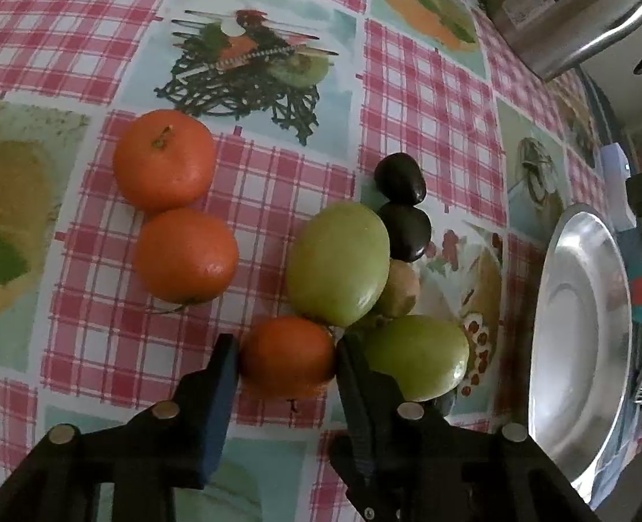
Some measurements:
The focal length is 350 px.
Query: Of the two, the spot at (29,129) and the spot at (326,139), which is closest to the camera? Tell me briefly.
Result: The nearer one is the spot at (29,129).
